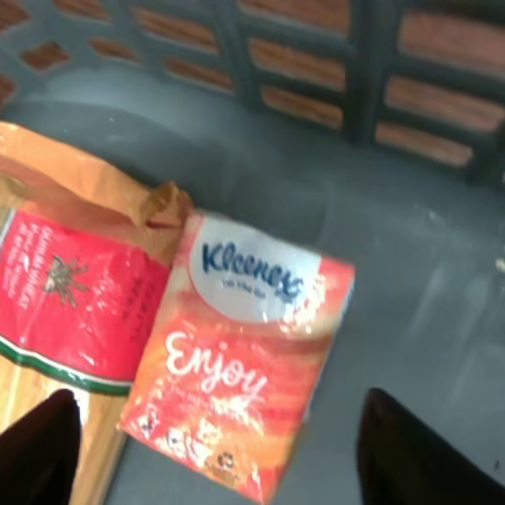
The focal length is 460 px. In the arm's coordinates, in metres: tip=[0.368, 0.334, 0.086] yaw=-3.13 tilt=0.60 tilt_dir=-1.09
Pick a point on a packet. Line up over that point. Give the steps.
Packet: pixel (258, 293)
Spot straight below the gripper: (253, 374)
Gap right in the picture ~ 0.001 m
Gap up in the picture ~ 0.025 m
Picture right, in the arm's axes = (cos(yaw), sin(yaw)) = (cos(-3.13), sin(-3.13)) = (-1.000, -0.012)
Picture up, in the arm's axes = (-sin(yaw), cos(yaw)) = (0.012, -1.000)
Move = gap right * picture right + gap up * picture up = 0.001 * (-1.000, -0.012) + 0.025 * (0.012, -1.000) = (-0.001, -0.025) m
New position = tip + move = (0.368, 0.334) + (-0.001, -0.025) = (0.367, 0.309) m
Distance to move = sqrt((-0.001)**2 + (-0.025)**2) = 0.025 m
Lined up already (within 0.02 m)? 0.025 >= 0.02, so no
